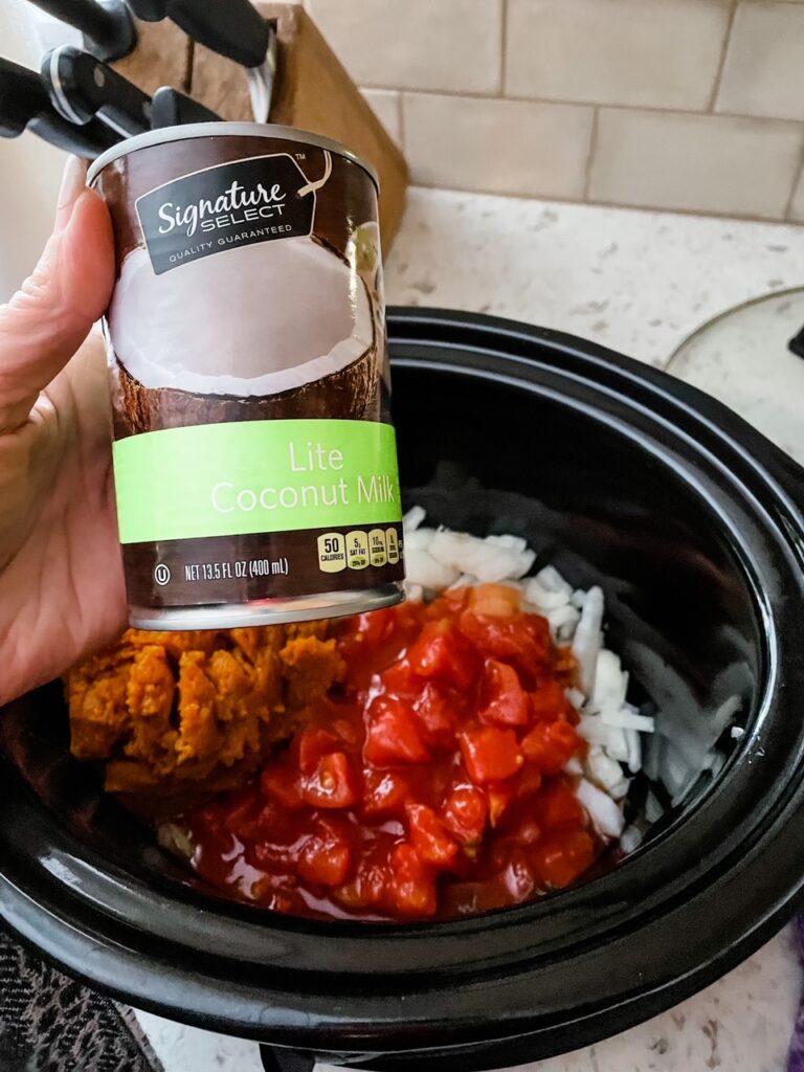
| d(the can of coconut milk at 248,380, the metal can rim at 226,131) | 5.9cm. |
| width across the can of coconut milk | 6.6cm. |
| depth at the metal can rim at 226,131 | 29.2cm. |
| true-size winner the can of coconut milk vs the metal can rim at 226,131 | The can of coconut milk. |
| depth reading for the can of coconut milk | 29.6cm. |
